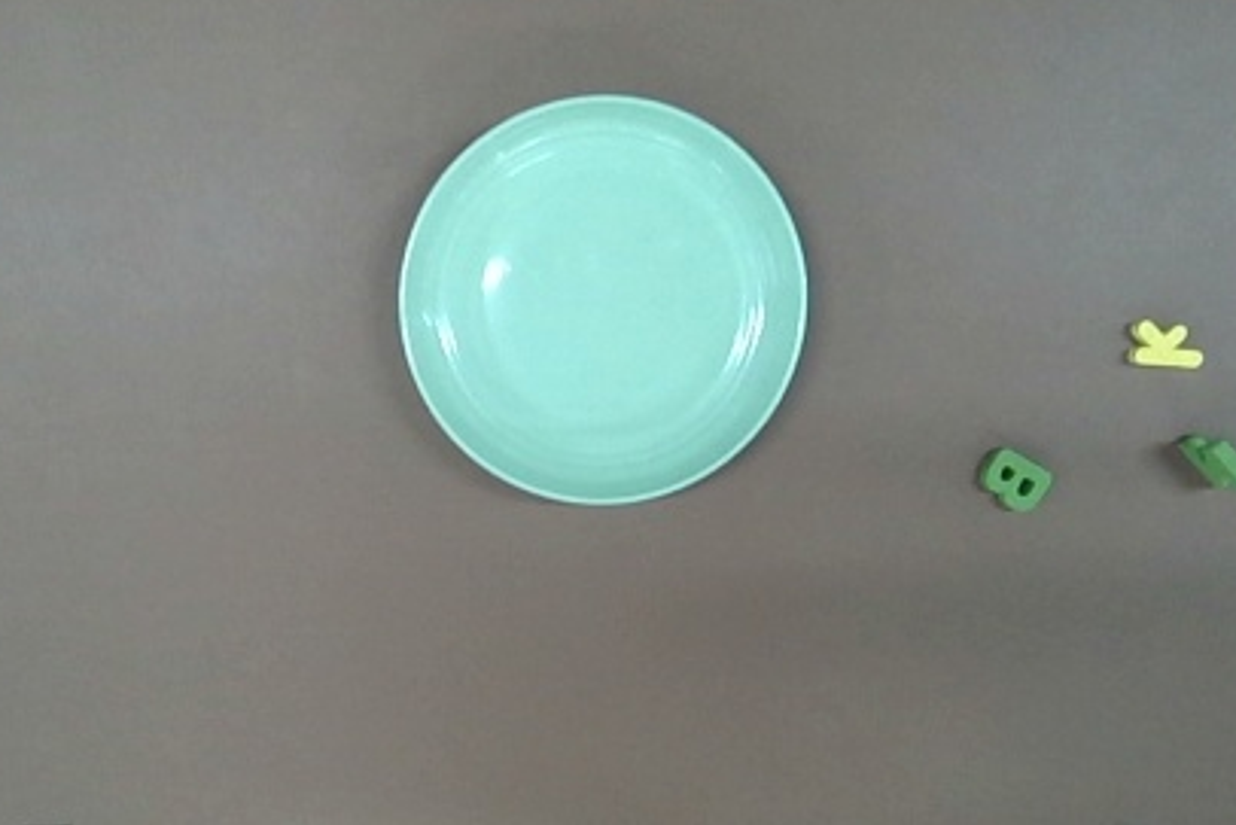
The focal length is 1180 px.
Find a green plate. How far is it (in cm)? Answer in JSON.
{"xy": [601, 266], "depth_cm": 59.7}
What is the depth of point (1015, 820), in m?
0.630
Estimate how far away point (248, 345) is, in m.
0.615
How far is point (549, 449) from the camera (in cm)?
60.4
